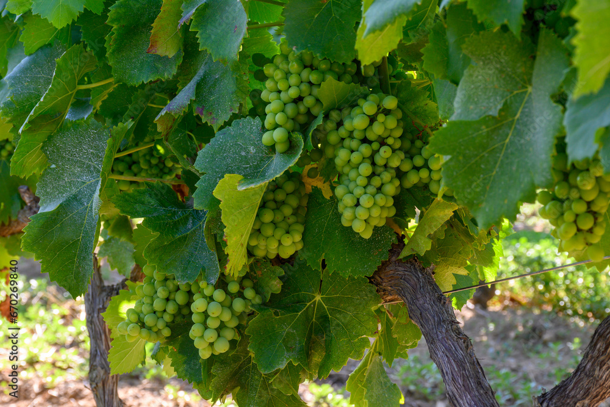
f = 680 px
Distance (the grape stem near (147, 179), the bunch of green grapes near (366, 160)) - 33.1 cm
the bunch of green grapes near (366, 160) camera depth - 67.4 cm
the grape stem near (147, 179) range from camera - 87.4 cm
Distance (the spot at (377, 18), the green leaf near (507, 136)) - 14.4 cm
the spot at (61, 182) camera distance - 83.7 cm
